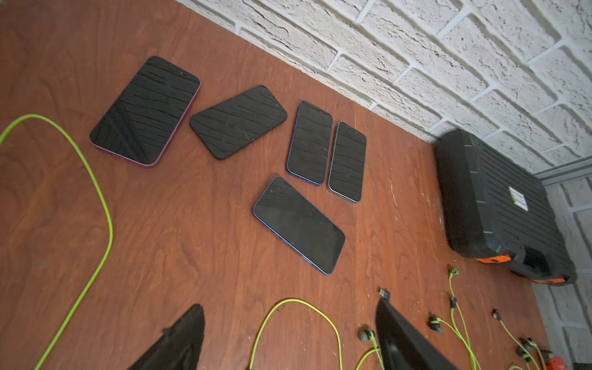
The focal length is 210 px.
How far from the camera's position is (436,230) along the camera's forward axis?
17.60 inches

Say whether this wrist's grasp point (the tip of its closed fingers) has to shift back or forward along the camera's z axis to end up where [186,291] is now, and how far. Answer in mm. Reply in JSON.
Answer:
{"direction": "forward", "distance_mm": 135}

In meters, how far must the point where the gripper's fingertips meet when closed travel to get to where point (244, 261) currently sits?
0.184

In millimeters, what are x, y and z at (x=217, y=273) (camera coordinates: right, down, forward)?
(-88, 93, 248)

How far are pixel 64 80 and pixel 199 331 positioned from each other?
33.6cm

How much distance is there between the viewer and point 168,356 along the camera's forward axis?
0.065 m

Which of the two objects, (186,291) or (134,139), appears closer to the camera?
(186,291)

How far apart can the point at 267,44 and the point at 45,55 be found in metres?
0.327

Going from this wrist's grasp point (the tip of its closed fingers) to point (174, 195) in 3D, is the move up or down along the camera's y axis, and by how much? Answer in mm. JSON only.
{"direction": "up", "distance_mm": 45}

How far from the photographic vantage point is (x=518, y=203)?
48.0cm

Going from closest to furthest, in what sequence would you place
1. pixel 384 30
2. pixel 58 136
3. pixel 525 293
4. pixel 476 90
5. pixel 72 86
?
pixel 58 136 < pixel 72 86 < pixel 384 30 < pixel 476 90 < pixel 525 293

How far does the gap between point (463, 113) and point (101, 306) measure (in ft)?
2.327

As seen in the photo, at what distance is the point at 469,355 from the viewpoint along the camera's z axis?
36.8 cm

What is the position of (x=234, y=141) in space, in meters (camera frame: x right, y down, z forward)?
(-0.084, -0.069, 0.308)

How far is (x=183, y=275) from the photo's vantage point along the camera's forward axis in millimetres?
234

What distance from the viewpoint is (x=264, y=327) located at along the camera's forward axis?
249mm

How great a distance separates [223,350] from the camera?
0.226 metres

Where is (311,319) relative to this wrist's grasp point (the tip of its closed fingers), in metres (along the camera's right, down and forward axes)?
(0.027, 0.110, 0.180)

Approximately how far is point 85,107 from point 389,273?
1.593 ft

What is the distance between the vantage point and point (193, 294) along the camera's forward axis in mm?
231

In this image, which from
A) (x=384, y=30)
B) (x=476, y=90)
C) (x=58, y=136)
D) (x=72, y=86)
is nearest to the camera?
(x=58, y=136)

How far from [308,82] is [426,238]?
0.392 m

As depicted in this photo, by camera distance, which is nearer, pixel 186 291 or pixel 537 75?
pixel 186 291

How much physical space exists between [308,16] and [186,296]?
45.9 centimetres

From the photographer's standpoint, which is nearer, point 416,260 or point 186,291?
point 186,291

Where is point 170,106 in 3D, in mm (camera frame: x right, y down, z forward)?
(-167, -108, 286)

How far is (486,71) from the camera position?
1.320 feet
